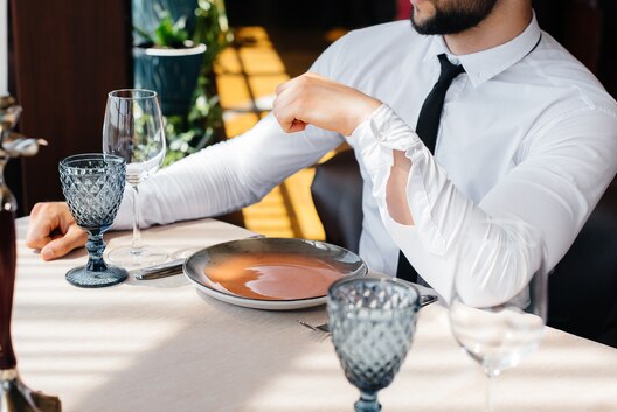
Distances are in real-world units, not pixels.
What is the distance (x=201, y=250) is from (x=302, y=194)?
2.97 m

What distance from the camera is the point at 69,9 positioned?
2.24 m

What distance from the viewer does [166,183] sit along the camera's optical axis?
1759 millimetres

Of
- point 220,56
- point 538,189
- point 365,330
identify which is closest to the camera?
point 365,330

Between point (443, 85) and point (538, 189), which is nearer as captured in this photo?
point (538, 189)

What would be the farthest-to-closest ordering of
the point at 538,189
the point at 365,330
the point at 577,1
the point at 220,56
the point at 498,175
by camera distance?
1. the point at 220,56
2. the point at 577,1
3. the point at 498,175
4. the point at 538,189
5. the point at 365,330

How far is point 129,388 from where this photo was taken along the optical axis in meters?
1.12

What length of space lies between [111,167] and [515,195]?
60 cm

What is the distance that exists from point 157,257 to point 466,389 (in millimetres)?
591

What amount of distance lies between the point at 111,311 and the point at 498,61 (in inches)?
36.2

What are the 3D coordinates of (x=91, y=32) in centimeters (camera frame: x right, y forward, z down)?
(-50, 229, -40)

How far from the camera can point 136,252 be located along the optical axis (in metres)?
1.54

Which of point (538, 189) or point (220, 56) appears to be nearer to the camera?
point (538, 189)

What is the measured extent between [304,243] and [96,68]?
96 centimetres

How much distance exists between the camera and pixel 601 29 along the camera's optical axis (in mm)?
4395

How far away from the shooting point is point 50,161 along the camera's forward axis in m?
2.29

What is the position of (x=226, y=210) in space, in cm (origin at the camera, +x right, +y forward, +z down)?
(-16, 191, 1)

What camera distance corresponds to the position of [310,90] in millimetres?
1493

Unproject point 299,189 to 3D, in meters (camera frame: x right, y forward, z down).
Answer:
(-0.04, 4.52, -0.07)

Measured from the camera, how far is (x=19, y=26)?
221 centimetres

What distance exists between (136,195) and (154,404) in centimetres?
49

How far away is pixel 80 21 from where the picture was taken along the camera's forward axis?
2261 mm

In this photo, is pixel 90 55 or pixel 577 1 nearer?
pixel 90 55
